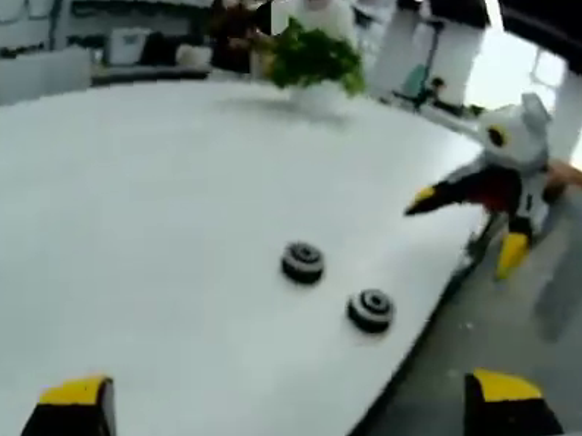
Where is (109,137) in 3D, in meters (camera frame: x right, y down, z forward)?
(-0.344, -0.158, 0.509)

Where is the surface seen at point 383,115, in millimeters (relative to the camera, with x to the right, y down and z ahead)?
(445, -498, 1405)

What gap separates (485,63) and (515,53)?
56.6 cm

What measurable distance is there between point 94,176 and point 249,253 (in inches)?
10.31

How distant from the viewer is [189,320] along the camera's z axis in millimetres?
223

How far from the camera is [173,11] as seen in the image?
218.9 cm

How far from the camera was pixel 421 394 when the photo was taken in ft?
0.661

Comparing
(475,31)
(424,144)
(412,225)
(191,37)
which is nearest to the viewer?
(412,225)

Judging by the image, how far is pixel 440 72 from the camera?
4.228 m

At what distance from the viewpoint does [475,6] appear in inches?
137.28

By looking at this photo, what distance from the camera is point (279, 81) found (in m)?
0.903

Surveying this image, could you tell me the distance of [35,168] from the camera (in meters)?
0.364

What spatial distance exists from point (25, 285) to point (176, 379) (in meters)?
0.168

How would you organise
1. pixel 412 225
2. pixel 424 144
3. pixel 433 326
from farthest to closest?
pixel 424 144
pixel 412 225
pixel 433 326

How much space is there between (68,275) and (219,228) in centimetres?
16.8

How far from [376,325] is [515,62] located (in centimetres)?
526.8

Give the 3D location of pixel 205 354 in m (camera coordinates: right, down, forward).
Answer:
(-0.060, 0.096, 0.200)

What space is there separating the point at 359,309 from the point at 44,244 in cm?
31.3

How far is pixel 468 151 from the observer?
48.53 inches

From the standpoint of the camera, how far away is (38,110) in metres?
0.619

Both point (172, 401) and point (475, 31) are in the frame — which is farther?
point (475, 31)

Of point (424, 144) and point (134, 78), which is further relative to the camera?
point (134, 78)

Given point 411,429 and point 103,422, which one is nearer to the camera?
point 103,422
